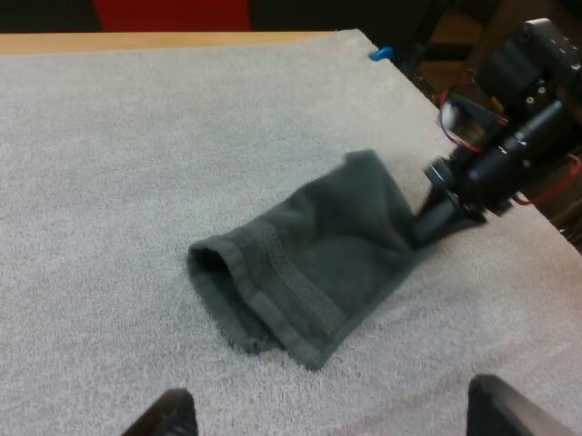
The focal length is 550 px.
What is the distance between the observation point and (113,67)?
43.9cm

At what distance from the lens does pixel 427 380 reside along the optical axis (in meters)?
0.338

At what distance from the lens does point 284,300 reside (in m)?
0.338

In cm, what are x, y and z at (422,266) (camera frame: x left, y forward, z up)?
(-8.7, 40.0, -2.8)

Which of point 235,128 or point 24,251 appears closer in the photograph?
point 24,251

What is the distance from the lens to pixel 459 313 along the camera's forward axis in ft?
1.250

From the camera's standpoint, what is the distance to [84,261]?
0.325 meters

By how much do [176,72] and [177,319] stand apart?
234 millimetres

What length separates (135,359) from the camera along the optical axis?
300 millimetres

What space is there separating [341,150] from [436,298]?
0.151 metres

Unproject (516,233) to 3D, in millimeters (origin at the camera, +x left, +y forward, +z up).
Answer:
(-178, 460, -5)

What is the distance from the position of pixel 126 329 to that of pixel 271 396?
88 mm

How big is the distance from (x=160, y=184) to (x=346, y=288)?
0.144 meters

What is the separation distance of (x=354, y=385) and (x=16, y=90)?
305mm

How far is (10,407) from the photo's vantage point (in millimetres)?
268

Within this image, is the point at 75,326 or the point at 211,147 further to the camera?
the point at 211,147

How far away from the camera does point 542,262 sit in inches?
17.58

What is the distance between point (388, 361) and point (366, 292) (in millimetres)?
47

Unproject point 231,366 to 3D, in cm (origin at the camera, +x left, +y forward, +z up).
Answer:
(3.9, 31.0, -7.7)

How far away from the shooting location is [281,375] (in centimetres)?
31.3
